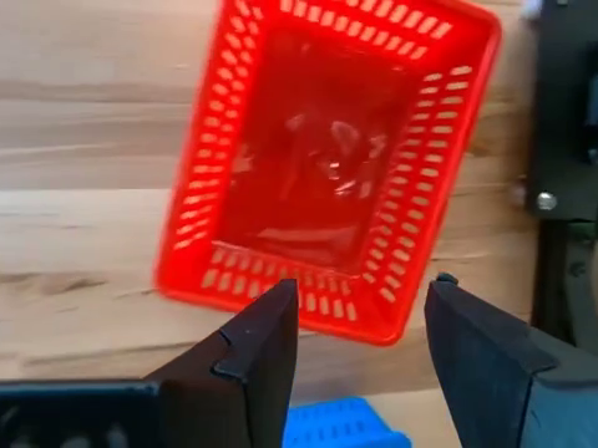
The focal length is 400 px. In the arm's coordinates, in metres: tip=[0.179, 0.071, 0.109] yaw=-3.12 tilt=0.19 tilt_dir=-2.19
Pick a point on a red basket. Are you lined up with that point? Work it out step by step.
Red basket: pixel (325, 168)
Spot straight below the gripper: (319, 213)
Error right in the image ≈ 0.004 m
Error up in the image ≈ 0.025 m
Image right, in the arm's axes = (cos(yaw), sin(yaw)) = (cos(-3.12), sin(-3.12)) = (-1.000, -0.022)
Image up, in the arm's axes = (-sin(yaw), cos(yaw)) = (0.022, -1.000)
Move = error right * image right + error up * image up = 0.004 * (-1.000, -0.022) + 0.025 * (0.022, -1.000) = (-0.003, -0.025) m
New position = tip + move = (0.179, 0.071) + (-0.003, -0.025) = (0.176, 0.046) m
Length of the move = sqrt((-0.003)^2 + (-0.025)^2) = 0.025 m
Lined up (within 0.02 m)? 0.025 >= 0.02, so no
